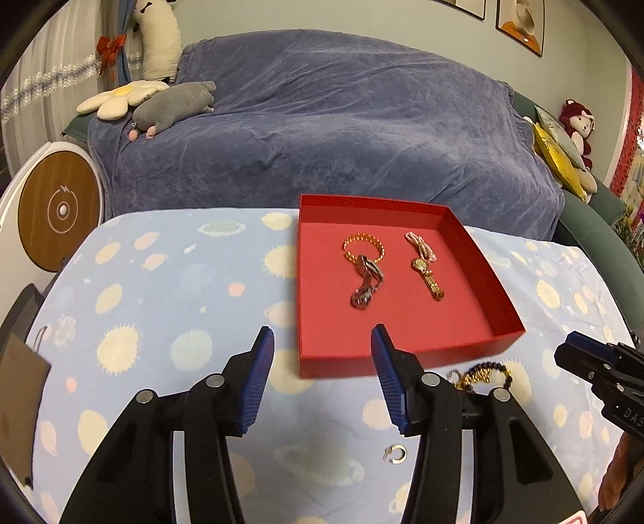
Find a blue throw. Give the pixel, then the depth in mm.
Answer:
(322,133), 745 mm

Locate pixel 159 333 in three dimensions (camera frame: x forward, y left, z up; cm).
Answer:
(22.1, 17.6, -6.6)

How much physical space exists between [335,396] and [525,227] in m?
1.140

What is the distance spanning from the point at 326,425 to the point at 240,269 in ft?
0.670

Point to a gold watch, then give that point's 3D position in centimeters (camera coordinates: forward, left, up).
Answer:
[429,276], at (31.0, -14.0, -0.7)

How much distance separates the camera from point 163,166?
0.723 meters

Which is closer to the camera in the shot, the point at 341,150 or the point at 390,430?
the point at 390,430

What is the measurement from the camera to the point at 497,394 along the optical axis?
0.204ft

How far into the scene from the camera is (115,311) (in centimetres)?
22.7

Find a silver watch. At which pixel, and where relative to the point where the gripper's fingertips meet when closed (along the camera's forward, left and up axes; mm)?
(366, 282), offset (160, -51, 21)

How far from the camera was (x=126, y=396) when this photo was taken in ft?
0.538

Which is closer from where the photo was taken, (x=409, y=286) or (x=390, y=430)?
(x=390, y=430)

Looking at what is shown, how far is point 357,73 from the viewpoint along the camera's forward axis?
0.895 m

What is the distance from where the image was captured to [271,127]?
77.2 cm

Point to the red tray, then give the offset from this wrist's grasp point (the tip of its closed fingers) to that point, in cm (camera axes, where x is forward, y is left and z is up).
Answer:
[475,258], offset (16.6, -20.9, 5.2)

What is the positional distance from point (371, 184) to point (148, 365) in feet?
2.576

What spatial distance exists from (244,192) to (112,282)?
2.043 feet

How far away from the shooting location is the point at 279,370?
8.42 inches

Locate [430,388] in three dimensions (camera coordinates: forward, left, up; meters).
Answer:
(0.070, -0.035, -0.038)

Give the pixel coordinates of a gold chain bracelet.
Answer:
(364,244)

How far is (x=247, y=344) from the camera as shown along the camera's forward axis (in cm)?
22.8

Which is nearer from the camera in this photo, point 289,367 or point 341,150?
point 289,367
